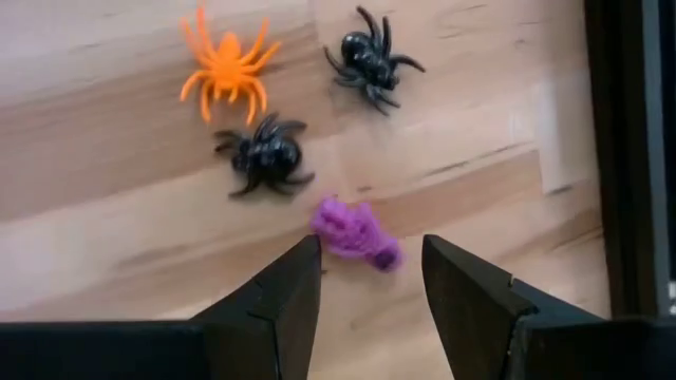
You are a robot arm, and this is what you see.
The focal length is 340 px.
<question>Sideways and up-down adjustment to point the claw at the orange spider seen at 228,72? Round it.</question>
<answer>left by 2 inches, up by 2 inches</answer>
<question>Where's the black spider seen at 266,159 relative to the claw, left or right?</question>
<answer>left</answer>
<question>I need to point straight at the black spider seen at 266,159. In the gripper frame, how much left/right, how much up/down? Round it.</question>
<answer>left by 1 inch, up by 1 inch</answer>
